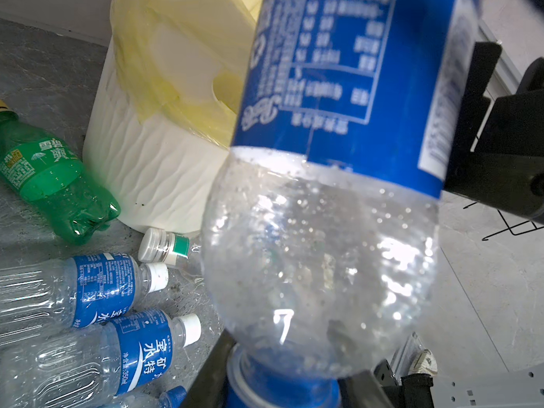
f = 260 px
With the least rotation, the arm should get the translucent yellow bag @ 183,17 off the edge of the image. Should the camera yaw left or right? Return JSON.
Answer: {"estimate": "right"}
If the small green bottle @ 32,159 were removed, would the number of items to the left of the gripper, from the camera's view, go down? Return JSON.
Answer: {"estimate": "yes"}
